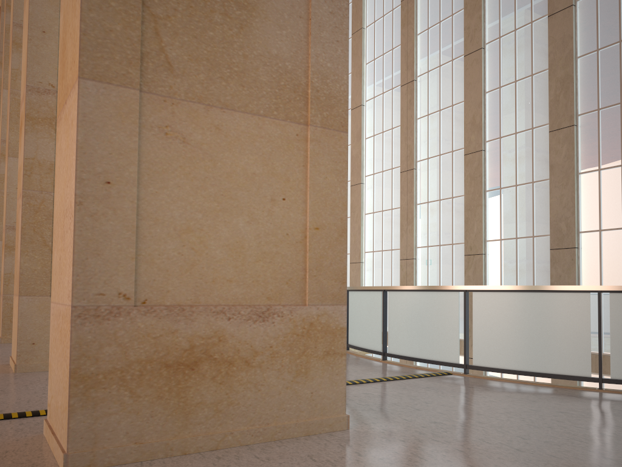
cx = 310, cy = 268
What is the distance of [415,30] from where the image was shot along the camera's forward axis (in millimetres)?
21152

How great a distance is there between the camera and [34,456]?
202 inches

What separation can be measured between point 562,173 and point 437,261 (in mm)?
5612

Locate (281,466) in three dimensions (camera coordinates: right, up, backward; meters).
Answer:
(-0.27, -1.81, -4.93)

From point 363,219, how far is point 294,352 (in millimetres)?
18206

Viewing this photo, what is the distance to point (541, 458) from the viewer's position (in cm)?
528

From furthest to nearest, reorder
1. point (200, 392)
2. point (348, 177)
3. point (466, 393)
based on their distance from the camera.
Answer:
1. point (348, 177)
2. point (466, 393)
3. point (200, 392)

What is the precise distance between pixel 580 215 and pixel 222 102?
1284 centimetres

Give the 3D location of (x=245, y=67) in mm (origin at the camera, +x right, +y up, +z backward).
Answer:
(-711, 2167, -5802)

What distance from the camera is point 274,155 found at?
19.6 feet

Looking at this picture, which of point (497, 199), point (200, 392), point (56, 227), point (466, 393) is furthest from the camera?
point (497, 199)

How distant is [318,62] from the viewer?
628 cm

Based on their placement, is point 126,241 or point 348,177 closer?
point 126,241

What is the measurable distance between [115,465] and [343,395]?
2.61 m

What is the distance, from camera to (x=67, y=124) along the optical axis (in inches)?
212

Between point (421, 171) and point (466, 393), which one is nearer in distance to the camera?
point (466, 393)

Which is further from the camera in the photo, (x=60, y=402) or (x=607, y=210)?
(x=607, y=210)

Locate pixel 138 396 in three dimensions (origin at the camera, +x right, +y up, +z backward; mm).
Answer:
(-1628, -1199, -5064)

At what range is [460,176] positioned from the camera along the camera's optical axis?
62.5 feet

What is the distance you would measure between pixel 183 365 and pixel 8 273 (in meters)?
13.3

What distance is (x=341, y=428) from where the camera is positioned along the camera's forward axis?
20.5 feet

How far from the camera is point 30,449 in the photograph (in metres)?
5.37

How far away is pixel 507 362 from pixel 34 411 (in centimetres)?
787
